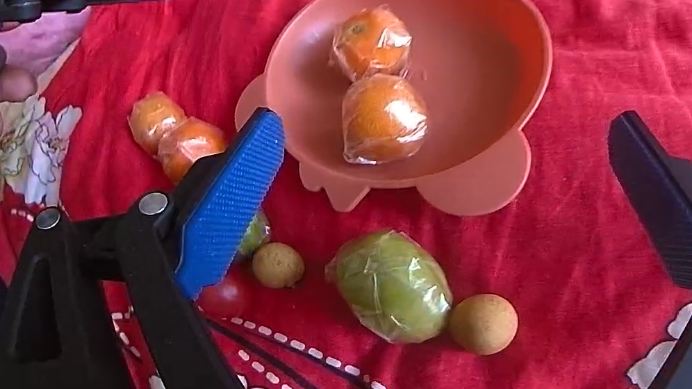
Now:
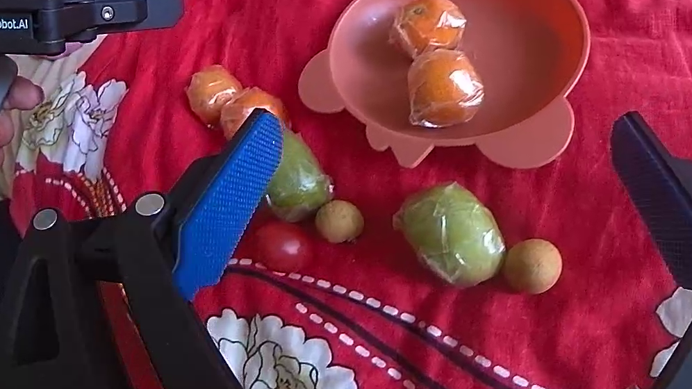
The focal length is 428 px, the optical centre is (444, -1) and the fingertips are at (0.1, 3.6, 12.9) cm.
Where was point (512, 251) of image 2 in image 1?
[458, 309]
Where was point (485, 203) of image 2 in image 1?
[430, 252]
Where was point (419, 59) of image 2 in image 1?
[356, 86]
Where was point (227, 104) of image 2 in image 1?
[164, 136]
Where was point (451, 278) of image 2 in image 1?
[388, 337]
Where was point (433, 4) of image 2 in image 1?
[373, 21]
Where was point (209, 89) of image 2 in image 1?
[149, 119]
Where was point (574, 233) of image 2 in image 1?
[532, 287]
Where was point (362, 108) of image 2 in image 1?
[296, 142]
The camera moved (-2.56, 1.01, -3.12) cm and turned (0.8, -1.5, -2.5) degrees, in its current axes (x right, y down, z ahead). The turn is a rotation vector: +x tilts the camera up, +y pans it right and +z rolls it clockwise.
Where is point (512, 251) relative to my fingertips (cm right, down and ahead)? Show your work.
Match in image 1: (458, 309)
Lens distortion: too large to triangulate
Estimated depth ≈ 16.0 cm
Right of the camera ≈ 2.9 cm
Down from the camera ≈ 10.9 cm
From the fingertips = (right, down, depth) - fingertips = (2.9, 10.9, 16.0) - (0.1, 3.6, 12.9) = (2.8, 7.3, 3.1) cm
Between the fingers? no
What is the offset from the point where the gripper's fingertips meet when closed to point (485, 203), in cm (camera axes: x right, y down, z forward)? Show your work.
Match in image 1: (430, 252)
Lens distortion: too large to triangulate
Estimated depth ≈ 18.9 cm
Right of the camera ≈ 2.0 cm
Down from the camera ≈ 9.8 cm
From the fingertips = (right, down, depth) - fingertips = (2.0, 9.8, 18.9) - (0.1, 3.6, 12.9) = (1.9, 6.2, 6.0) cm
Between the fingers? no
